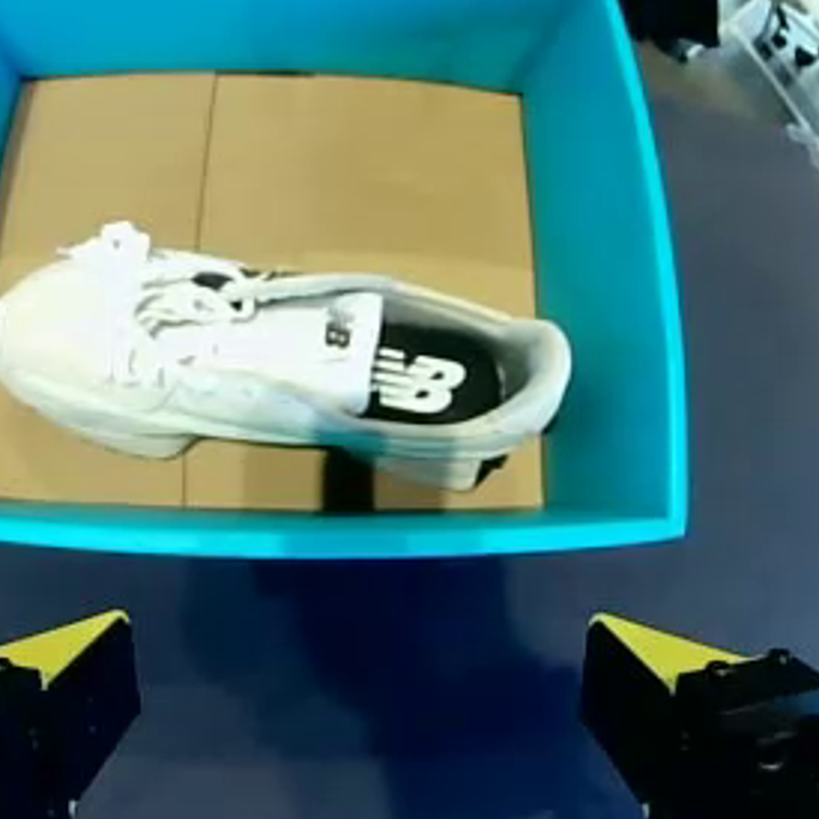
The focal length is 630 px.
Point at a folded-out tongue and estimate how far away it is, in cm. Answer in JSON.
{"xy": [315, 348], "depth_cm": 25.7}
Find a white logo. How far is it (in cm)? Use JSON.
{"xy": [422, 381], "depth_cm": 32.1}
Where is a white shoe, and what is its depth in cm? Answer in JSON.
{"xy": [144, 348], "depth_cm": 26.4}
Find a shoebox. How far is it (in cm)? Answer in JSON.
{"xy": [189, 13], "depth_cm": 31.5}
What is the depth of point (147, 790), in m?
0.31
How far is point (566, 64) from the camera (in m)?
0.33
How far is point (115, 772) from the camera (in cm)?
31.3
